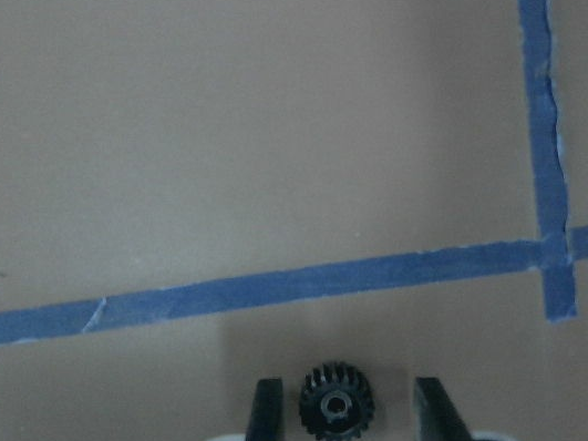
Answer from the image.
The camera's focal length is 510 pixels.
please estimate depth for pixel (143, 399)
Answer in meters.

0.158 m.

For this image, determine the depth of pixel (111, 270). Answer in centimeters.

15.5 cm.

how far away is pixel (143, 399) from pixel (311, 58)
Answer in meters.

0.114 m.

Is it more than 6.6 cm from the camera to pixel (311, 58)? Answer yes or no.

Yes.

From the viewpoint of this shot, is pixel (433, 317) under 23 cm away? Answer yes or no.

Yes.

